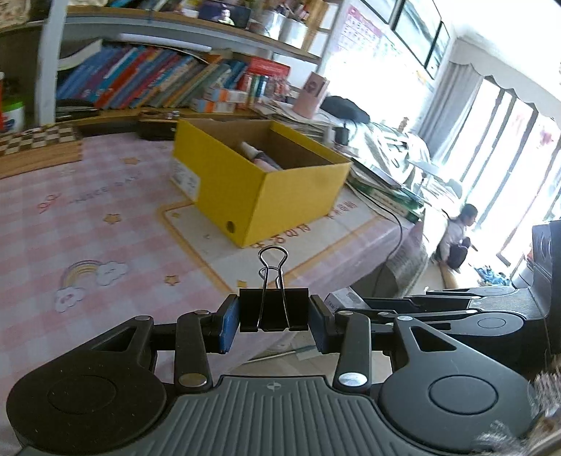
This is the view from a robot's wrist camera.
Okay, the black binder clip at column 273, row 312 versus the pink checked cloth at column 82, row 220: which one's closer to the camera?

Closer: the black binder clip

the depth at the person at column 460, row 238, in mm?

2134 millimeters, roughly.

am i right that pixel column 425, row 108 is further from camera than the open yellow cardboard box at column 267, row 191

yes

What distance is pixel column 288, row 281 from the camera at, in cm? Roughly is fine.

36 centimeters from the camera.

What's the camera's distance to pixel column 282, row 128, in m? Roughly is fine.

0.57 meters, roughly.

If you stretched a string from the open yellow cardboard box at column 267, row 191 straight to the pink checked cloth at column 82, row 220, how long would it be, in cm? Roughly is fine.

The distance is about 27 centimeters.

